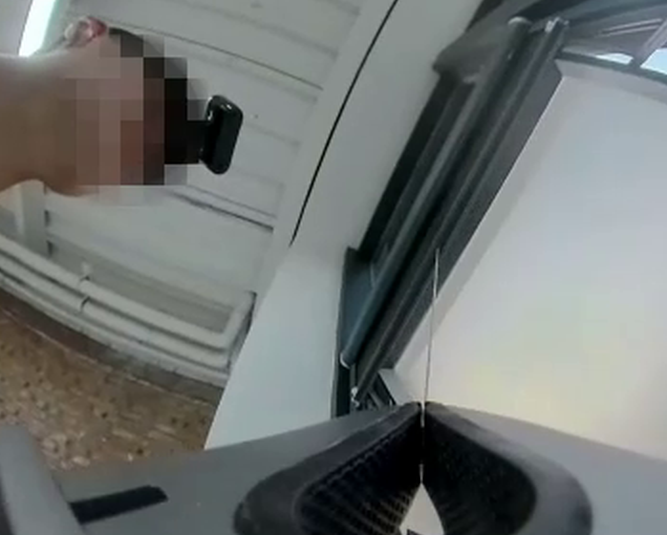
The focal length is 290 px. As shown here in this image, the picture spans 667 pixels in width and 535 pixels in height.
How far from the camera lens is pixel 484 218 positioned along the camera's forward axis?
0.512 meters

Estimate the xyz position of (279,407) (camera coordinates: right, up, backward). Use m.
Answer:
(-0.129, -0.308, -0.632)

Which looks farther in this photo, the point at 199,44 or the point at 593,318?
the point at 199,44

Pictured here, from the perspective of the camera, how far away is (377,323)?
0.656 metres

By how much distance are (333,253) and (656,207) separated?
4.004 ft

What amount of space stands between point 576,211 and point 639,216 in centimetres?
10.1

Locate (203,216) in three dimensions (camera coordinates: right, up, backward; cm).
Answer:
(-75.8, 28.4, -169.8)

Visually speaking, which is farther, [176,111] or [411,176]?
[411,176]

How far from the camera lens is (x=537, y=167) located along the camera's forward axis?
40.8cm

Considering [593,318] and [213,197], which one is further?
[213,197]

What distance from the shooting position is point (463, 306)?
541mm

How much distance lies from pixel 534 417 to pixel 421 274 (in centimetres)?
33.8

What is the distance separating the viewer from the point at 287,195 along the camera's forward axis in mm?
1394

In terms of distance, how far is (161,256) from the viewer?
1848 millimetres

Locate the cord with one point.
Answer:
(432, 331)

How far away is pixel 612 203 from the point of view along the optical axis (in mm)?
285

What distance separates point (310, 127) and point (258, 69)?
0.450m

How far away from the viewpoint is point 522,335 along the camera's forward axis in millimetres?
411
